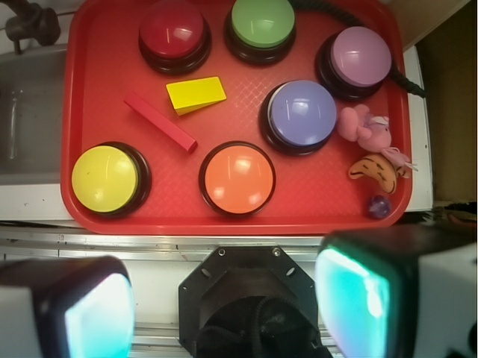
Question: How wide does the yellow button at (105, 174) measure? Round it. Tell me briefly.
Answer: Looks like 3 in.

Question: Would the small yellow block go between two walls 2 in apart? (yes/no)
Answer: Yes

